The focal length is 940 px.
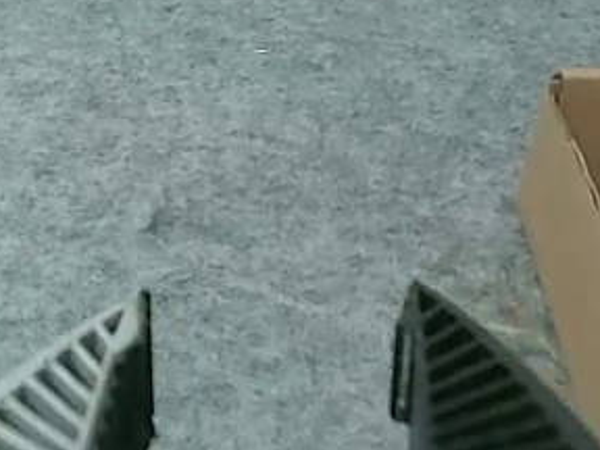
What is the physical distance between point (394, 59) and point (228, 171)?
0.091 m

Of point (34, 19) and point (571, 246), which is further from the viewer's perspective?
point (34, 19)

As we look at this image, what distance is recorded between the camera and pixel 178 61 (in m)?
0.354

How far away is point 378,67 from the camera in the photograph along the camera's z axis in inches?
14.10

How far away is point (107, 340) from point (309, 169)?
20.6cm

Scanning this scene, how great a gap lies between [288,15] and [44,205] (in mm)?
138

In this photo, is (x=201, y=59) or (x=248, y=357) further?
(x=201, y=59)

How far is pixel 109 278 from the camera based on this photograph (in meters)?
0.278

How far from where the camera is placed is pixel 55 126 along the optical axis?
325 mm

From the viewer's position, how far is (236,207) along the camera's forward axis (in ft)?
0.989

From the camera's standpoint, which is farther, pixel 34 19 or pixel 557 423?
pixel 34 19

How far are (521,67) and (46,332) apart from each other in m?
0.207

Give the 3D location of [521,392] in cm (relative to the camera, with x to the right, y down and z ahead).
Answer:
(2.4, 1.8, 10.6)

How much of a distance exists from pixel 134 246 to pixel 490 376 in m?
0.192

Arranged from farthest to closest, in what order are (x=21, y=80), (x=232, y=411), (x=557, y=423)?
(x=21, y=80) → (x=232, y=411) → (x=557, y=423)

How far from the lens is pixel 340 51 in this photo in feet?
1.195

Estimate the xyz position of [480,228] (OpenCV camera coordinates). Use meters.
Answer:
(0.057, 0.001, 0.301)

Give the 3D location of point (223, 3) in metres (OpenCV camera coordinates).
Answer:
(-0.032, -0.092, 0.384)

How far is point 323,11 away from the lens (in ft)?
1.254

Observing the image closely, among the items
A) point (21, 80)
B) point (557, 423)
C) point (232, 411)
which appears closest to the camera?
point (557, 423)

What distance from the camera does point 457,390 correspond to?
0.109 metres

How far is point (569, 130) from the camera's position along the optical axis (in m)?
0.282

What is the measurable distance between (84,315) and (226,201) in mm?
61
